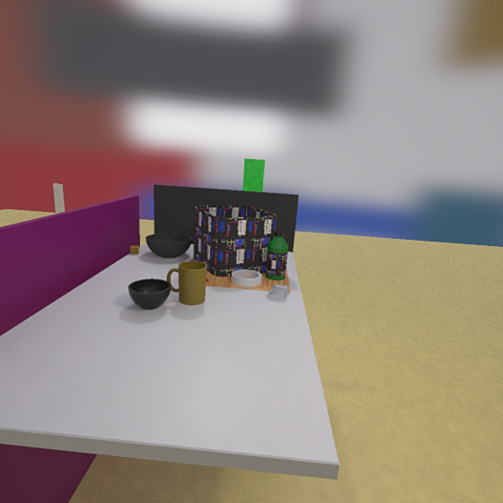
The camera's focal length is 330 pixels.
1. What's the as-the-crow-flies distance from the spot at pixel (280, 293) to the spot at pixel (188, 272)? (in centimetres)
Around 28.5 centimeters
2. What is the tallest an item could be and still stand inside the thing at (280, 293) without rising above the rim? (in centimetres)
Around 0.8 centimeters
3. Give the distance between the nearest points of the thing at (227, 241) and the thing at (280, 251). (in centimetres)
Around 1.5 centimeters
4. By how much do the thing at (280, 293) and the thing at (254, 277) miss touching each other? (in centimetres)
Around 4.8 centimeters
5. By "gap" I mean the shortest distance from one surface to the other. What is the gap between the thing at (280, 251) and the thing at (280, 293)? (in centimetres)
Around 6.6 centimeters
